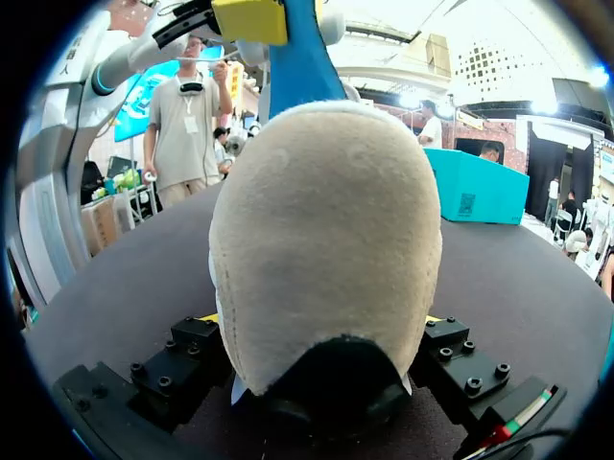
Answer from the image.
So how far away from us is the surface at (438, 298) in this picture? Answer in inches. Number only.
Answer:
6.0
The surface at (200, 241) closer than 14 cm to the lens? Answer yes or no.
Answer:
No.
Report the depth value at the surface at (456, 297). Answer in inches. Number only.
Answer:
5.9
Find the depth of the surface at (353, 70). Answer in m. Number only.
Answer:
4.760
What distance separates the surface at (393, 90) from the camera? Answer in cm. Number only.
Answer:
482.6
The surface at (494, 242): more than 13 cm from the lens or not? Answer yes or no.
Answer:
Yes.
